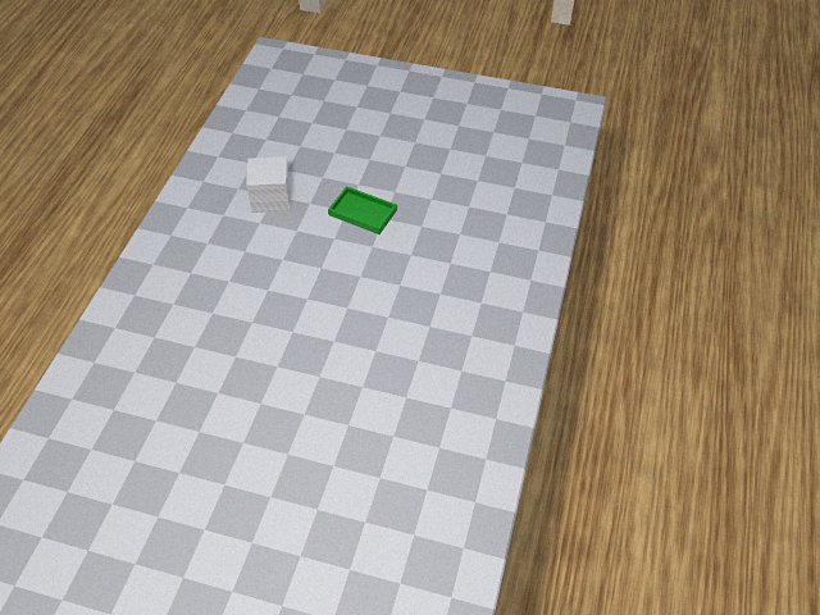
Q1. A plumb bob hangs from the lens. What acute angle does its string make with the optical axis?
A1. 38 degrees

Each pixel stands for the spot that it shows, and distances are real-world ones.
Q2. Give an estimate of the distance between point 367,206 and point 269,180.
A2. 13 cm

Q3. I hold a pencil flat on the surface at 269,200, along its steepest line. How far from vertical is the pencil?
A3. 0 degrees

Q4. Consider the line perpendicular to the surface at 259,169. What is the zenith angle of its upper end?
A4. 0 degrees

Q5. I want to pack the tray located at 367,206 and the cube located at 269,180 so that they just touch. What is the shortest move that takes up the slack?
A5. 5 cm

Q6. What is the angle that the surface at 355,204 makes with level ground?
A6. 1 degree

